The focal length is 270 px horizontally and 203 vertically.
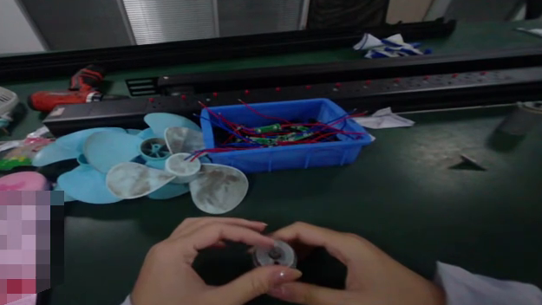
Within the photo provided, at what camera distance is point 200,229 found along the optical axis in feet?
0.67

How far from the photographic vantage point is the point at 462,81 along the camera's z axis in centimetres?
51.8

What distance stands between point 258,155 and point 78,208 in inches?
8.86

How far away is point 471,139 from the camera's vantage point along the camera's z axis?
0.46 metres

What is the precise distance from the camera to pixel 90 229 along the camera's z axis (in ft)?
0.93

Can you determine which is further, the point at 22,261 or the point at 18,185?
the point at 18,185

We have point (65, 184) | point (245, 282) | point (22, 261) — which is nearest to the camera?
point (245, 282)

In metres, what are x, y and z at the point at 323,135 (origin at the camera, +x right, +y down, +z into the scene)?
(0.067, -0.033, 0.386)

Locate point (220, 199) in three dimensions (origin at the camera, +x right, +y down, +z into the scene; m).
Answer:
(-0.060, 0.070, 0.319)

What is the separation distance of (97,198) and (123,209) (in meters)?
0.04

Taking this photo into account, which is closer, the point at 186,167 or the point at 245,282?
the point at 245,282

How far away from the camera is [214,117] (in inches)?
15.36

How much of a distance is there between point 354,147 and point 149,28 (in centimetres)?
285.9

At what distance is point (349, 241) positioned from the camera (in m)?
0.24

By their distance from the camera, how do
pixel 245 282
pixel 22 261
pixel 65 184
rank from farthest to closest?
pixel 65 184 > pixel 22 261 > pixel 245 282

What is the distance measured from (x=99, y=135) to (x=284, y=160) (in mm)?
244

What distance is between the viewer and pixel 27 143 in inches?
14.56

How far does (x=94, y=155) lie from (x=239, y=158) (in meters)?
0.17

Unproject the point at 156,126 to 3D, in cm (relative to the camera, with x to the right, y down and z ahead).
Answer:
(-16.1, -4.7, 35.9)

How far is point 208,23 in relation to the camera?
2.40m

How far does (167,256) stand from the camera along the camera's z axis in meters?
0.19

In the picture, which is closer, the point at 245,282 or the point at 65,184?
the point at 245,282

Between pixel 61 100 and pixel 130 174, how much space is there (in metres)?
0.29
